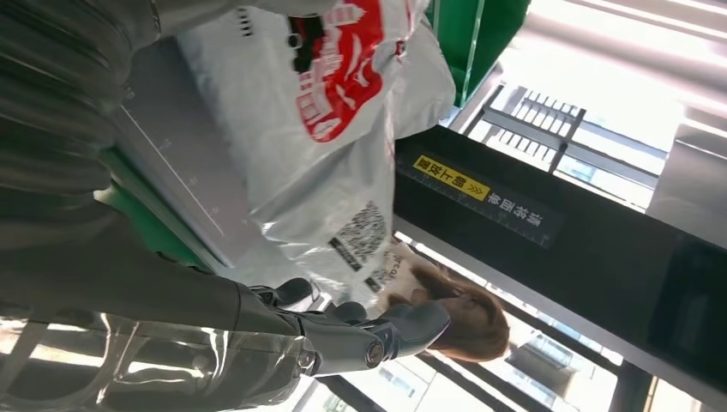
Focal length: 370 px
What's the camera depth reading for point [452, 51]? Tell me briefly.
It's roughly 477 mm from the lens.
